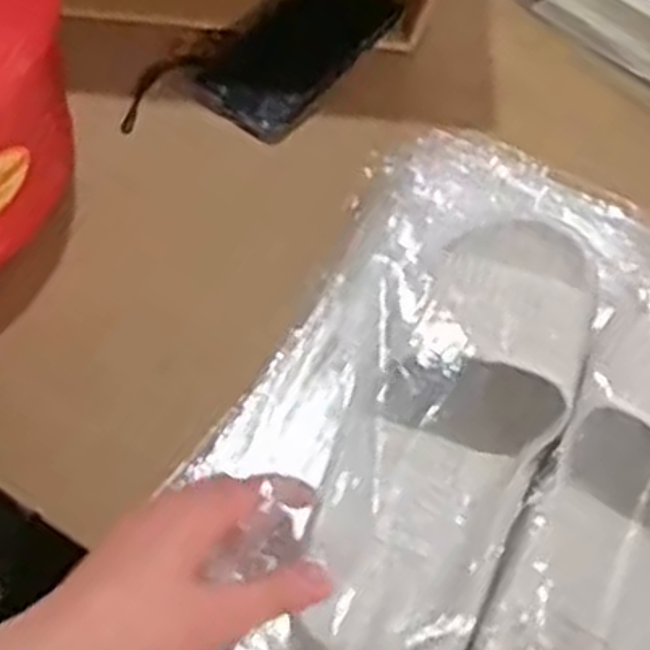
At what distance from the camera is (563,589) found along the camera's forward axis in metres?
0.55

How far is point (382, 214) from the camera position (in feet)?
2.27

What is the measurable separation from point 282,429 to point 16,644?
205mm

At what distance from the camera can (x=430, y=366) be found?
0.56 m

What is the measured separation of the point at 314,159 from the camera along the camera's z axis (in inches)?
30.12

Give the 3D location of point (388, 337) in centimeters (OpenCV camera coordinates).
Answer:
(3.3, 0.6, 57.0)

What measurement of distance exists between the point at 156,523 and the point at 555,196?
0.38m

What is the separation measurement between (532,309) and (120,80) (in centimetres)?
37.2

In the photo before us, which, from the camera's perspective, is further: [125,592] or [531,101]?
[531,101]

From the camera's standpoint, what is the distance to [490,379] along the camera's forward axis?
561 mm

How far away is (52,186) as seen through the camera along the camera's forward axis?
696 millimetres

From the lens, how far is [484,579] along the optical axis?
21.76 inches

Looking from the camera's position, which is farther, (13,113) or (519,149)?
(519,149)

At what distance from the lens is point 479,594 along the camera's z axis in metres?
0.55

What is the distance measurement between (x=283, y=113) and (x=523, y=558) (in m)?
0.37

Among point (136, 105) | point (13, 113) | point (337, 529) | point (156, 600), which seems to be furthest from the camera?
point (136, 105)

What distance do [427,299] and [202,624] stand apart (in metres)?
0.20

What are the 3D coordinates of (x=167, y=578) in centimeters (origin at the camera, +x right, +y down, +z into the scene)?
(-6.8, 10.9, 47.7)

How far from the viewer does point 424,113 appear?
0.79m

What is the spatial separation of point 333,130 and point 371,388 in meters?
0.27

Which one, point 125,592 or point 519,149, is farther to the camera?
point 519,149

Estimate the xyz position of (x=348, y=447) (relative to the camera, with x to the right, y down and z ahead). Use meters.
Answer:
(0.012, 0.062, 0.563)

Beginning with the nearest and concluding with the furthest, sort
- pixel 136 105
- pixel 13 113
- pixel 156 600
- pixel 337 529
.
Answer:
1. pixel 156 600
2. pixel 337 529
3. pixel 13 113
4. pixel 136 105
